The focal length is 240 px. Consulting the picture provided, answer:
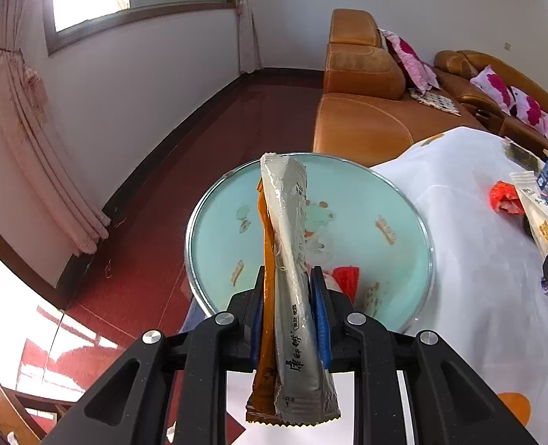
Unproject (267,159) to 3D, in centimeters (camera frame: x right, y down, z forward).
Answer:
(-0.4, -3.9, 14.6)

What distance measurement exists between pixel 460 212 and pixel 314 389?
21.8cm

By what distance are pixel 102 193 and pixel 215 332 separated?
1.169 meters

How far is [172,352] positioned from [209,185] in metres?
1.187

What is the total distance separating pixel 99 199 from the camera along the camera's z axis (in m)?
0.902

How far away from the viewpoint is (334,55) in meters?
0.928

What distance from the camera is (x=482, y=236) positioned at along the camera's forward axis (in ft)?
0.540

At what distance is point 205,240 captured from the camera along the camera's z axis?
0.213 meters

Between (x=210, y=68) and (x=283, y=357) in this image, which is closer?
(x=283, y=357)

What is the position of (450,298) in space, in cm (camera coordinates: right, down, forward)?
(13.5, 6.1, 14.3)

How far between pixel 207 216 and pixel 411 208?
198 millimetres

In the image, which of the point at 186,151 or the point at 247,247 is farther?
the point at 186,151

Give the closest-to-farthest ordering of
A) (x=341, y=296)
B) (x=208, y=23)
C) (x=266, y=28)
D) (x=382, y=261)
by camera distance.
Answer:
(x=341, y=296) → (x=382, y=261) → (x=208, y=23) → (x=266, y=28)

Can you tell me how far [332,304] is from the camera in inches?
3.53

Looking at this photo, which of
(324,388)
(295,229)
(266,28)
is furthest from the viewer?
(266,28)

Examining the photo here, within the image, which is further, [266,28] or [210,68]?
[266,28]

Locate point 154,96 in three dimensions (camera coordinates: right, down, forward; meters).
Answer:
(-0.691, -0.705, 1.110)

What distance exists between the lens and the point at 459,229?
0.173m

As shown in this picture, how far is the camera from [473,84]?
1315 mm

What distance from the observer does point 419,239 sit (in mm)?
194

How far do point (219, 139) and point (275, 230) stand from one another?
153.5 cm

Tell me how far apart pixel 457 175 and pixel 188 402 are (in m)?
0.319

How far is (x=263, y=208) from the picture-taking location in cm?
13.0
